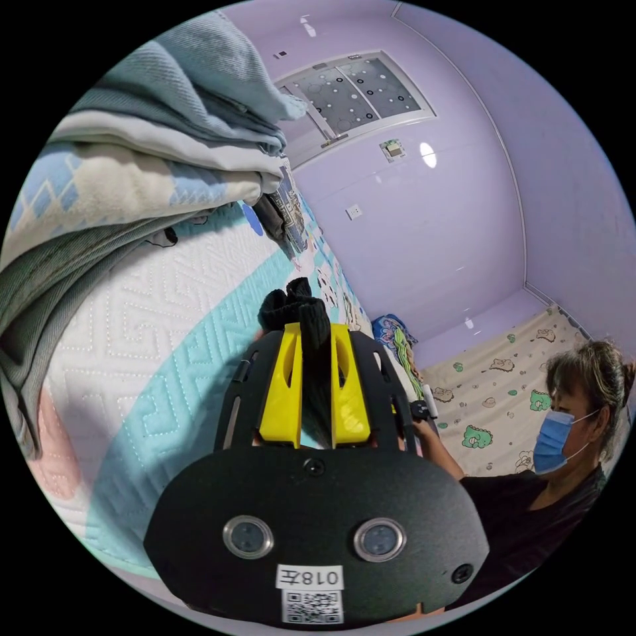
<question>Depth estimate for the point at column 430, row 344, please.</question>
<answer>I'd say 230.5 centimeters.</answer>
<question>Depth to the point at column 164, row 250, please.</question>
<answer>It's 13.8 centimeters away.</answer>
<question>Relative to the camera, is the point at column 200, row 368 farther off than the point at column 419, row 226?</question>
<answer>no</answer>
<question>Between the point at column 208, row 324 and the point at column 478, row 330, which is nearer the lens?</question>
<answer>The point at column 208, row 324 sits closer.</answer>
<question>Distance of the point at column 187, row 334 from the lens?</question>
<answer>Around 14.0 centimeters.</answer>
